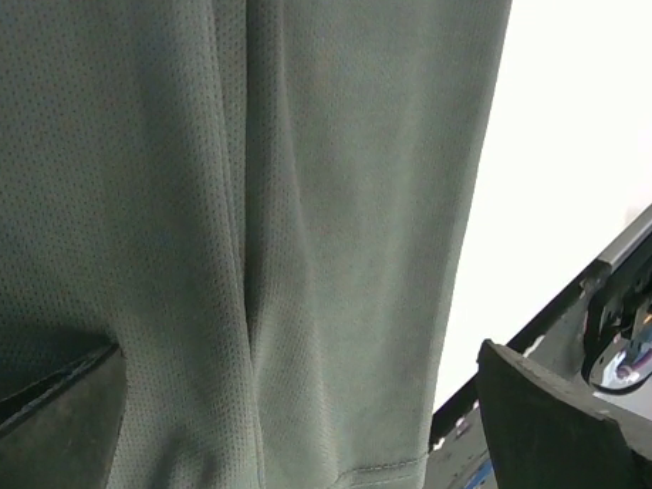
Input: How far do the arm's fingertips sit from the grey cloth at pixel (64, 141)?
A: 2.8in
B: 1.3in
Output: A
